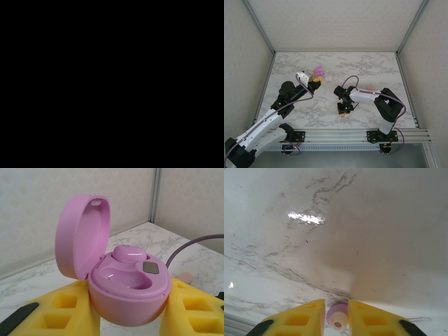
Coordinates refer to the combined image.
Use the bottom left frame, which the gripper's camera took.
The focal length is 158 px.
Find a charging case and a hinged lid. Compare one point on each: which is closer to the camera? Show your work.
Charging case: pixel (129, 295), depth ≈ 6.5 cm
Hinged lid: pixel (80, 239), depth ≈ 9.3 cm
Comparison: 6.5 < 9.3
Answer: charging case
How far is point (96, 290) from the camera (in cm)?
7.0
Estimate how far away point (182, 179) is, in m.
0.772
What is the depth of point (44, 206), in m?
0.524
